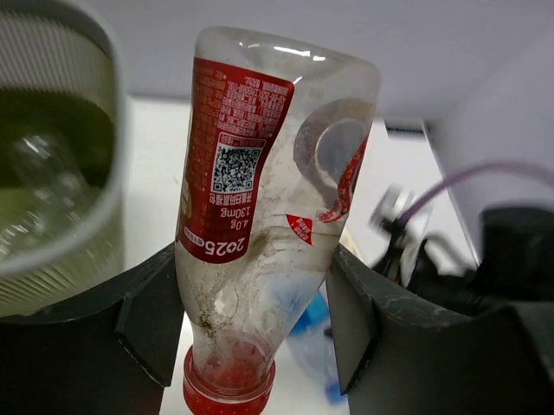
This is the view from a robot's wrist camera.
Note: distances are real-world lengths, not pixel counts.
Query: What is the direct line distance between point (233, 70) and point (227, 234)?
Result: Straight line: 45 mm.
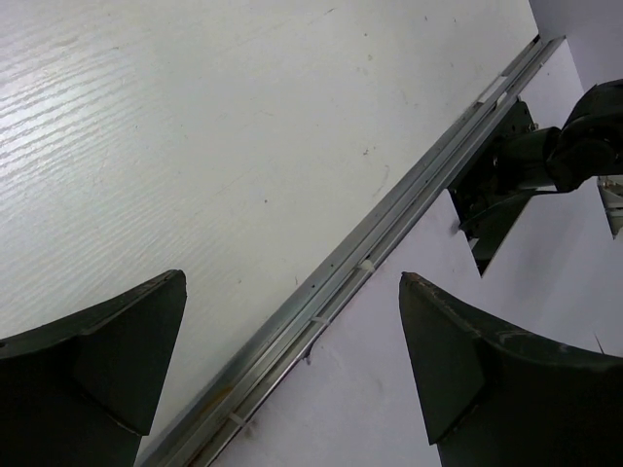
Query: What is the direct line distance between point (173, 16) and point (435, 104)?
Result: Straight line: 264 mm.
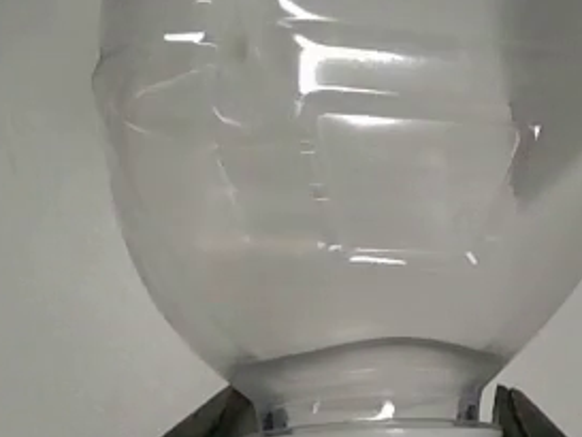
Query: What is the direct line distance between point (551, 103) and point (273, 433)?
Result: Straight line: 67 mm.
